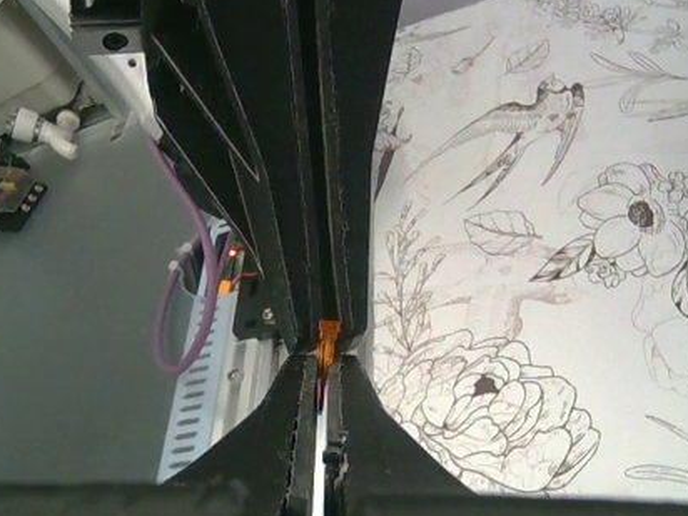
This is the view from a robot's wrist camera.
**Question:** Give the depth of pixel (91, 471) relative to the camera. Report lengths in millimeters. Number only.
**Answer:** 476

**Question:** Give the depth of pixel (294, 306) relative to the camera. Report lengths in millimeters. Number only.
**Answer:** 138

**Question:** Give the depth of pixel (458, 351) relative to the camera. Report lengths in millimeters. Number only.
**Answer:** 420

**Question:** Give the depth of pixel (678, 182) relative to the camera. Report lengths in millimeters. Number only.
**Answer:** 435

